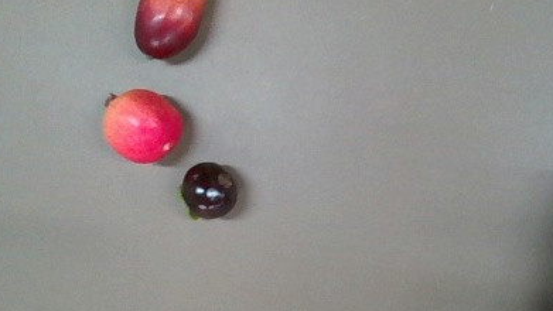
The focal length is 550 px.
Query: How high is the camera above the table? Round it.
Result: About 60 centimetres.
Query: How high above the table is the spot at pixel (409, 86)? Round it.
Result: About 0 centimetres.
